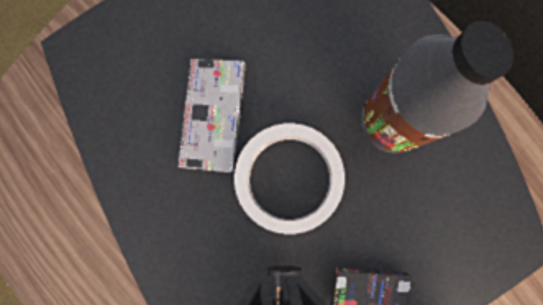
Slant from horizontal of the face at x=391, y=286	0 deg
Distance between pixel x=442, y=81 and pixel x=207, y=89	0.230 m
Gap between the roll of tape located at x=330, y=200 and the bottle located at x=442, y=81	0.035 m
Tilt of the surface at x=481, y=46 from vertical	90 deg
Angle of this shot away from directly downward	6 deg
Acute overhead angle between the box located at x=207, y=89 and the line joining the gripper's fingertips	85 deg
